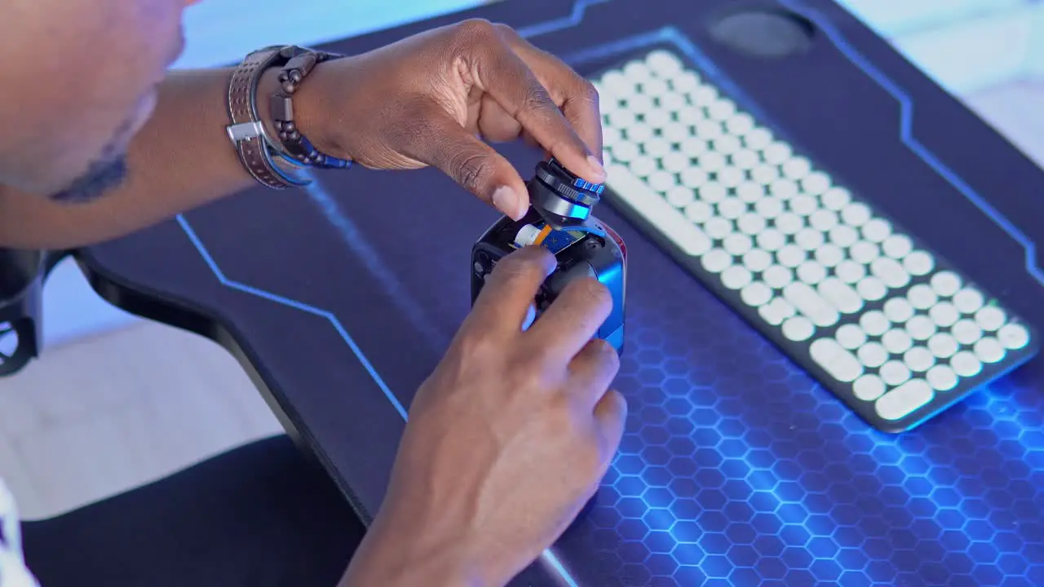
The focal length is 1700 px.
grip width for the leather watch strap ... 0.6 inches.
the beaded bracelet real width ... 2.5 inches.
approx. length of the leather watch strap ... 2.7 inches.
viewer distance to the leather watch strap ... 35.9 inches.
